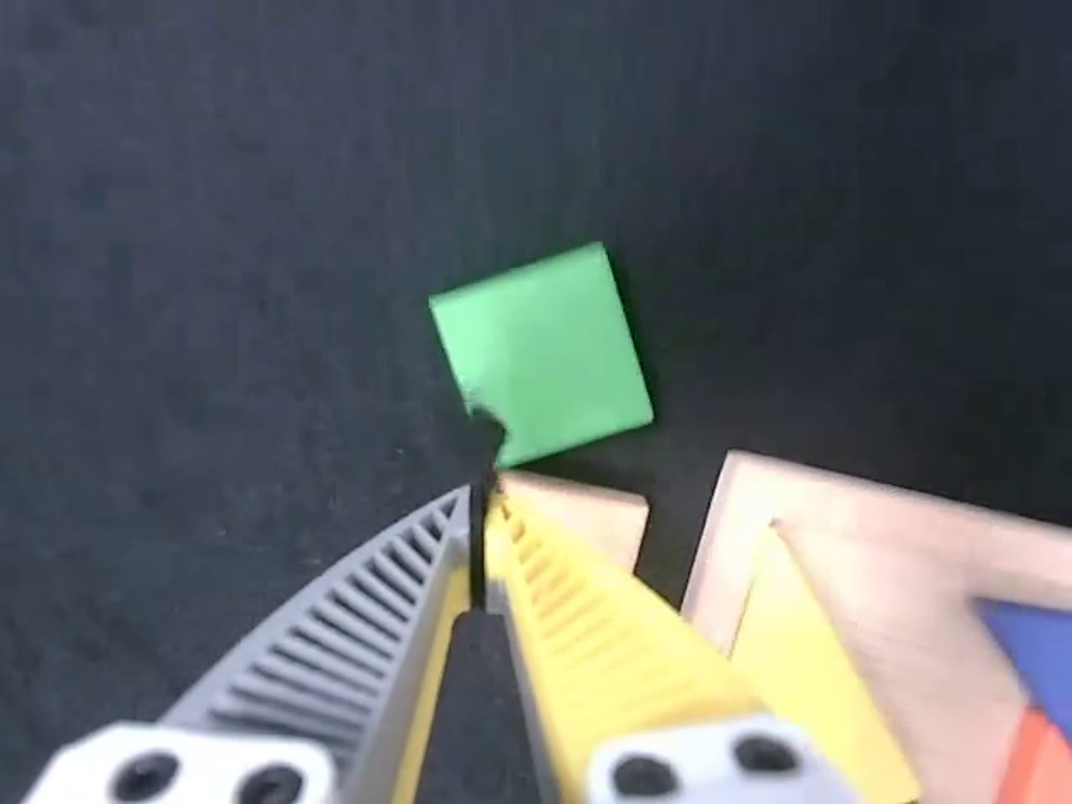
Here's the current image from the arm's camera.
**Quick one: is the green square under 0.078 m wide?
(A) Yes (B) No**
(A) Yes

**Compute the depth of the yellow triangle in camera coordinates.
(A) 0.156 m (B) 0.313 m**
(A) 0.156 m

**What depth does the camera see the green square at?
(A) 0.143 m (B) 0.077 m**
(A) 0.143 m

